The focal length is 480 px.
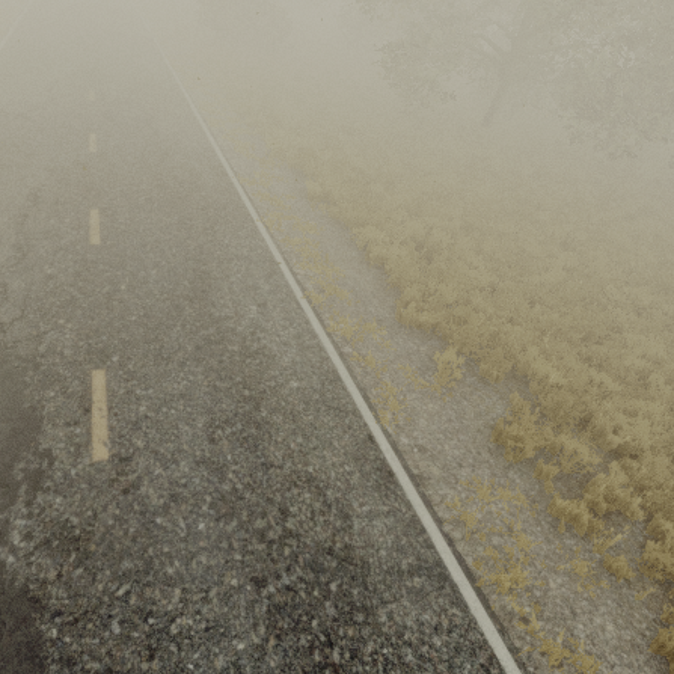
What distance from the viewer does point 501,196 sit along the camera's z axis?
16.3 meters

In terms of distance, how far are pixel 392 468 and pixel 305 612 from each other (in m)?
2.22

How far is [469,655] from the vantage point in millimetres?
5145

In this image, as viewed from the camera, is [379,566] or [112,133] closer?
[379,566]

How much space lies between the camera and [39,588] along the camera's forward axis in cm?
449

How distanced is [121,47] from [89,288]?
2192 cm

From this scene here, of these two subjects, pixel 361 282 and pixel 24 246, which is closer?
pixel 24 246

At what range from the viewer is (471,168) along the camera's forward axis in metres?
18.0

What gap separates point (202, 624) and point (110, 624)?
0.81 m

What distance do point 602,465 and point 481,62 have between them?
21901 millimetres

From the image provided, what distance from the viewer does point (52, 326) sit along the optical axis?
699cm

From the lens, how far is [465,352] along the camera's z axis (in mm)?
9182

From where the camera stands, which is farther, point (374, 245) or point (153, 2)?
point (153, 2)

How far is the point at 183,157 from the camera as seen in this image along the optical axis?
43.6 ft

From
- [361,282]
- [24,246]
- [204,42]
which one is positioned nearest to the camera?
[24,246]

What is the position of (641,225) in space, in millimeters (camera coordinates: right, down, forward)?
(10294, -3893, 16938)

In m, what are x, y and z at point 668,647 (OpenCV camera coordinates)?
(3.47, 3.23, 5.72)

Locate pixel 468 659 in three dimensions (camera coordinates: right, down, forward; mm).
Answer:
(1244, 3088, 5110)

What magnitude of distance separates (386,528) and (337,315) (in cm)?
433

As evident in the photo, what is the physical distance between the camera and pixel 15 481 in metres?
5.15

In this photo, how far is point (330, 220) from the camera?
41.4ft

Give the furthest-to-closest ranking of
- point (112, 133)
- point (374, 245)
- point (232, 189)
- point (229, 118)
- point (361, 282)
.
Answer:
point (229, 118) > point (112, 133) > point (232, 189) > point (374, 245) > point (361, 282)
